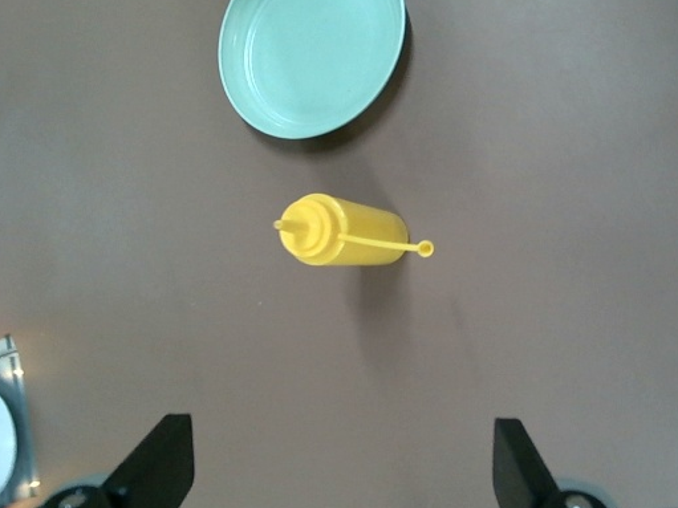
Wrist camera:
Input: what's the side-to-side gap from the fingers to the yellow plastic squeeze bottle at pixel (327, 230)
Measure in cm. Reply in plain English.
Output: Relative to the jaws, the side-to-side position of the yellow plastic squeeze bottle at pixel (327, 230) is 2.2 centimeters to the left.
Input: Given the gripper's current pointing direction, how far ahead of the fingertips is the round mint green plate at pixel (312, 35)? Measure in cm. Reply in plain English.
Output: The forward offset of the round mint green plate at pixel (312, 35) from the gripper's fingertips along the tool axis is 36.9 centimeters.
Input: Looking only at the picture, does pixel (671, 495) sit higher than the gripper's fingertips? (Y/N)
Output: N.
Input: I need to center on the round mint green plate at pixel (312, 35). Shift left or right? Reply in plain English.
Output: Compared with the jaws, the round mint green plate at pixel (312, 35) is off to the left.
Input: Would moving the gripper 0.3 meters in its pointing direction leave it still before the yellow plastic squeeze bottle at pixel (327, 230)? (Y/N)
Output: N
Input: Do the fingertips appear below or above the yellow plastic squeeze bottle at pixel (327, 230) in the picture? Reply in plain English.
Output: The fingertips appear below the yellow plastic squeeze bottle at pixel (327, 230) in the picture.
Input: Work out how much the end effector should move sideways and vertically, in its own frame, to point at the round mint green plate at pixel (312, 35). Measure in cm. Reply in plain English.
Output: The in-plane displacement from the gripper axis to the round mint green plate at pixel (312, 35) amounts to 5.4 centimeters to the left and 22.3 centimeters up.
